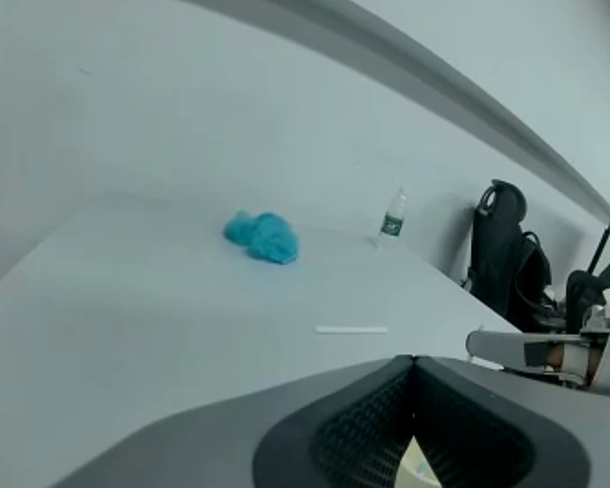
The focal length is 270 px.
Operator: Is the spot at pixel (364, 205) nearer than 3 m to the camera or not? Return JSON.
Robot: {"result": true}
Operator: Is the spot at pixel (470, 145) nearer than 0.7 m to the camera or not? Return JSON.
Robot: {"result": false}
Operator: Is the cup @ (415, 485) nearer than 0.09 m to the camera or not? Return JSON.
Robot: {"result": false}
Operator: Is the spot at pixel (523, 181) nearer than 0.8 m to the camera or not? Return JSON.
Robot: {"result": false}
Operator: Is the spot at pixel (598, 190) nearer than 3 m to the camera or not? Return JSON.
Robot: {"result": true}
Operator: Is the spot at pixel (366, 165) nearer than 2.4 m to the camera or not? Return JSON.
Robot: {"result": true}
